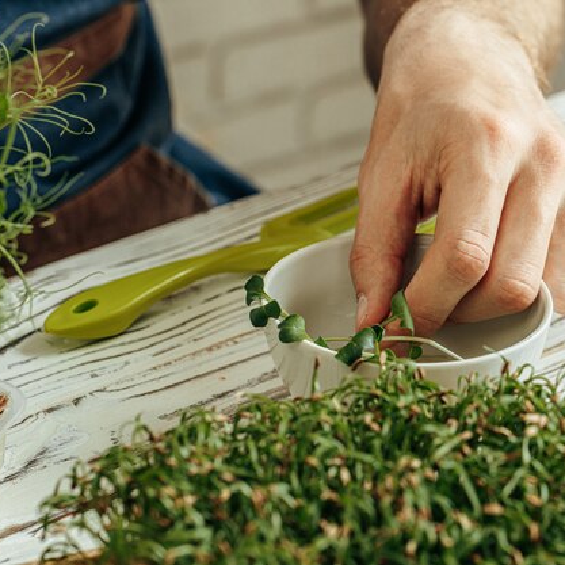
**Question:** Estimate the camera's range to the microgreen sprout at [350, 343]. Reply in plain English.
**Answer:** It's 0.598 meters away.

**Question:** What's the 3D distance the microgreen sprout at [350, 343] to the white ceramic bowl at [336, 317]? Reply in plain English.
**Answer:** 0.114 meters or so.

**Question:** How far is the green plastic spoon from where the picture was taken? Reply in plain English.
**Answer:** 0.773 meters or so.

**Question:** Checking: how far is the green plastic spoon at [182, 273] from the point at [218, 319]? Reply in plain English.
**Answer:** My estimate is 0.029 meters.

